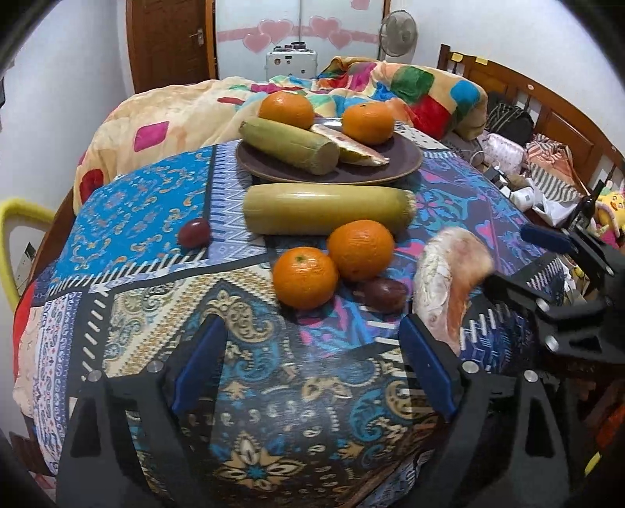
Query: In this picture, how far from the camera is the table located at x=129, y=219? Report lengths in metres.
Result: I'd say 0.183 m.
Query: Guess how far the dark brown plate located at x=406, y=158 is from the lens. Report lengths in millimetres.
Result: 224 mm or so.
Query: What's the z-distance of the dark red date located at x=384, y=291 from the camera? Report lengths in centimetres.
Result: It's roughly 12.0 cm from the lens.
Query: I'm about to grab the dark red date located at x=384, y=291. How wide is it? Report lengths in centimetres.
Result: Approximately 1.9 cm.
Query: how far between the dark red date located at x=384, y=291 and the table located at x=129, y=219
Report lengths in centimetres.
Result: Around 23.3 cm.
